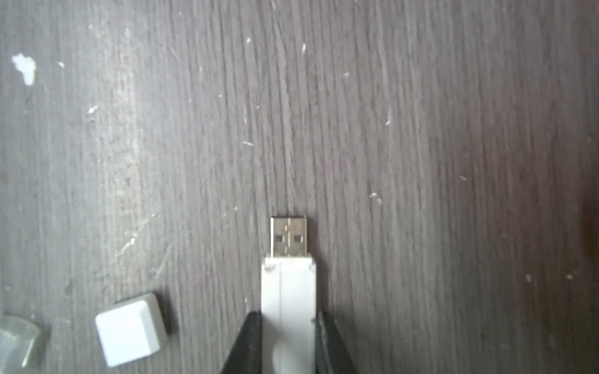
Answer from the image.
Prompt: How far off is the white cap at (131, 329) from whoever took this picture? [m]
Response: Measured from the camera, the white cap at (131, 329) is 0.094m away.

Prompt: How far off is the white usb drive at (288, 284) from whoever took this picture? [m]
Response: Measured from the camera, the white usb drive at (288, 284) is 0.092m away.

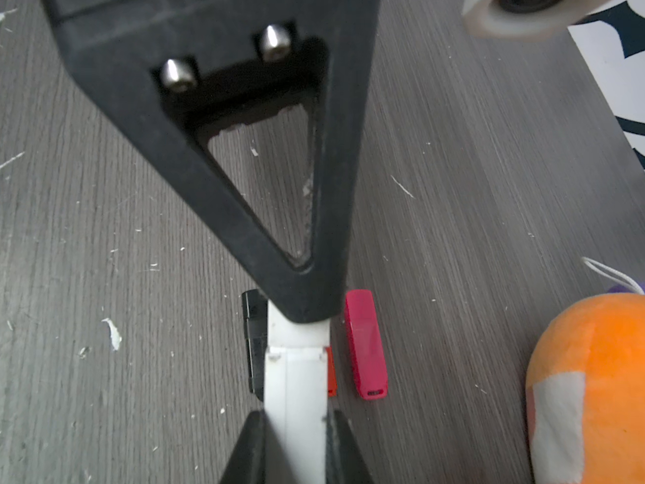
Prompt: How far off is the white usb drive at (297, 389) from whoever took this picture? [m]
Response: Measured from the camera, the white usb drive at (297, 389) is 0.092m away.

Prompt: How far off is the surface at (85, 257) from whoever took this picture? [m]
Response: Measured from the camera, the surface at (85, 257) is 0.167m away.

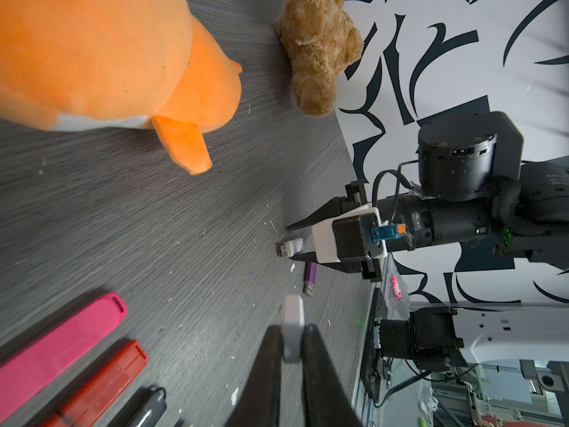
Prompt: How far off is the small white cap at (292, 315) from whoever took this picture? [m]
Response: Measured from the camera, the small white cap at (292, 315) is 0.091m away.

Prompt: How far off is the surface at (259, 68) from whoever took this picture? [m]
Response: Measured from the camera, the surface at (259, 68) is 0.324m away.

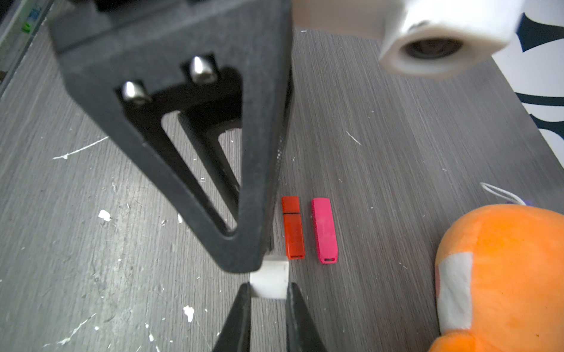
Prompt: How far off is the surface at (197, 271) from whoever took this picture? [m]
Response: Measured from the camera, the surface at (197, 271) is 0.164m away.

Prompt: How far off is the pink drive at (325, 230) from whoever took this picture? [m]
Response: Measured from the camera, the pink drive at (325, 230) is 0.193m away.

